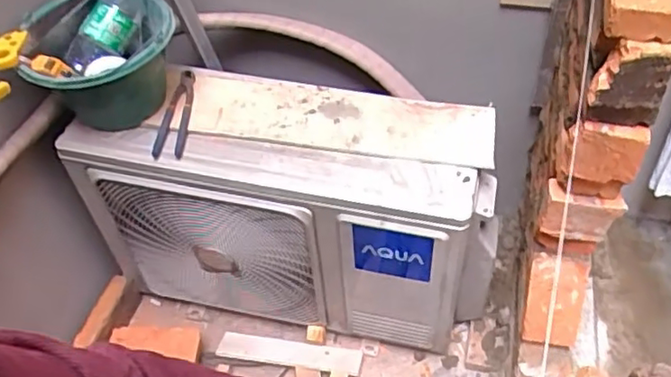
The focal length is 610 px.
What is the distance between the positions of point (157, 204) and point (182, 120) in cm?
16.9

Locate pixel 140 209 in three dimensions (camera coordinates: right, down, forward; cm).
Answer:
(-37.6, 3.9, 122.6)

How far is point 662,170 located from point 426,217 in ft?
2.119

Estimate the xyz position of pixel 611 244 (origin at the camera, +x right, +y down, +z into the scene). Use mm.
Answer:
(721, 147, 1564)

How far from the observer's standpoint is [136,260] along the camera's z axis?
1403mm

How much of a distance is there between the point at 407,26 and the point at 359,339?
73.4 cm

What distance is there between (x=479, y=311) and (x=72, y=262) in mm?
881

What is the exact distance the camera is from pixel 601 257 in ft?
4.838

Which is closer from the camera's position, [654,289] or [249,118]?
[249,118]

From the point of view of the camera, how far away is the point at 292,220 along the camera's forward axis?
1.131m

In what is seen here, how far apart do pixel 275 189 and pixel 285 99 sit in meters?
0.196

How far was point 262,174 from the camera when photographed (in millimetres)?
1111

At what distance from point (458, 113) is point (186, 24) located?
55.9cm

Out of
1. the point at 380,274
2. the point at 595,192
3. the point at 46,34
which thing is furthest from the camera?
the point at 380,274

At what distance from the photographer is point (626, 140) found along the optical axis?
0.879m

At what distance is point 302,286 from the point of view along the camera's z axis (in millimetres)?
1336

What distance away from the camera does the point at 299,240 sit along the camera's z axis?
3.890 feet

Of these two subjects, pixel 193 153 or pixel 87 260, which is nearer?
pixel 193 153

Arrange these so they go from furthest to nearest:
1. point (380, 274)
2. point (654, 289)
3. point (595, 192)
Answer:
1. point (654, 289)
2. point (380, 274)
3. point (595, 192)

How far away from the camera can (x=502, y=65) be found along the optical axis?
140.8 cm

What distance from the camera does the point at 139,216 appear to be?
1.252m

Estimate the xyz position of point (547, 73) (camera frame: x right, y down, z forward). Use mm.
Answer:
(457, -247, 1277)
